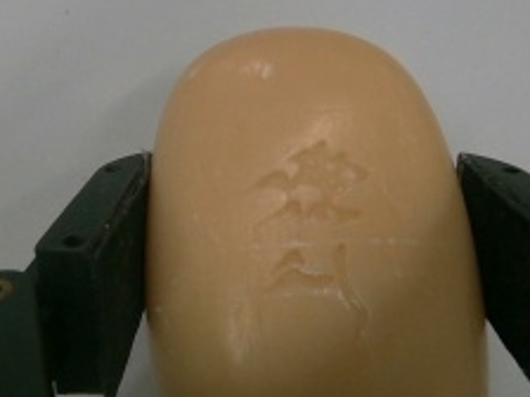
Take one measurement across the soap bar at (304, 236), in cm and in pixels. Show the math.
Real size ≈ 5.4 cm
Opposite edges: (147, 236), (469, 236)
Size in pixels = 469 - 147 = 322 px
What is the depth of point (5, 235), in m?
0.123
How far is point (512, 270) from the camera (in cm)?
8.0
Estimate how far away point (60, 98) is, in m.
0.139
